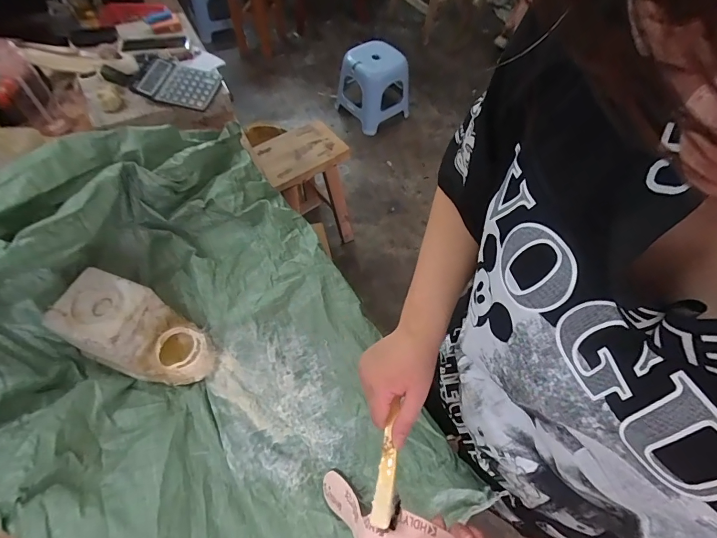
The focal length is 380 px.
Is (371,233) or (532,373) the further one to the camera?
(371,233)

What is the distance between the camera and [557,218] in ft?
0.76

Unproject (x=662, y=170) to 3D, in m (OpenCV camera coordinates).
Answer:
(0.154, -0.050, 0.193)

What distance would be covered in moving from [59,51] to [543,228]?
44.54 inches

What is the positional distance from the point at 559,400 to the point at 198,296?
581mm

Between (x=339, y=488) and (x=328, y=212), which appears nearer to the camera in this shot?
(x=339, y=488)

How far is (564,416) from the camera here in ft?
0.80

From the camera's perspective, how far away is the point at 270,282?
64.6cm

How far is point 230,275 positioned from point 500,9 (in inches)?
95.13

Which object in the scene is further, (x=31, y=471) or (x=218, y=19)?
(x=218, y=19)

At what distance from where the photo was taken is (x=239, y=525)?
1.653 feet

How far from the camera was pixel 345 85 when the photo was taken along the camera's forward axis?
181.4cm

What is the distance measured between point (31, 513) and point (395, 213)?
1.46 meters

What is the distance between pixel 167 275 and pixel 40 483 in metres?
0.34

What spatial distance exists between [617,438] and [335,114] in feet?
6.61

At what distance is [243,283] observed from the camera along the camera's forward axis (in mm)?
661

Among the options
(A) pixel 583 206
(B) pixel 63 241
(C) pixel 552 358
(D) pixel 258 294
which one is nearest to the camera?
(A) pixel 583 206

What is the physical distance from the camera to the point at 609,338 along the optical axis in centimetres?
22.5

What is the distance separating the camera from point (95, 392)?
0.54 meters

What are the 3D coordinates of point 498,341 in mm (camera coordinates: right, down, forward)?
(107, 56, 292)

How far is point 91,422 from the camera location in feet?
1.72

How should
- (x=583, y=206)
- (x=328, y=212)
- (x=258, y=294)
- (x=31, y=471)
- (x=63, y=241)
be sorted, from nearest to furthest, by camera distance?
(x=583, y=206) → (x=31, y=471) → (x=63, y=241) → (x=258, y=294) → (x=328, y=212)

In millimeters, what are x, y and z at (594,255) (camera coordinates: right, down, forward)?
(136, -8, 220)
